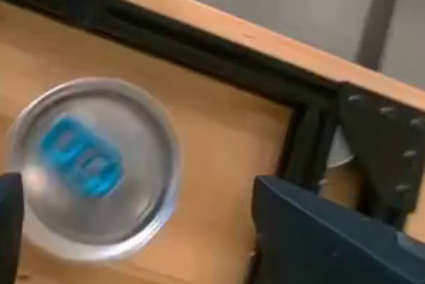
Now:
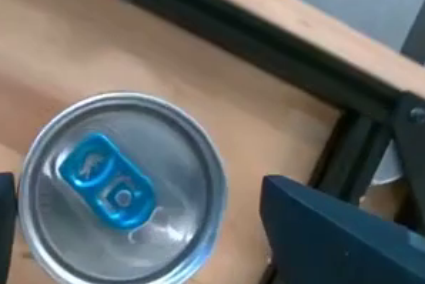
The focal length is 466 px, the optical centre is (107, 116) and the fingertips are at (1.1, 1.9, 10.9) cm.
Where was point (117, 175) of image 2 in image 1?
[89, 149]
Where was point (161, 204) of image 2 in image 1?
[128, 173]
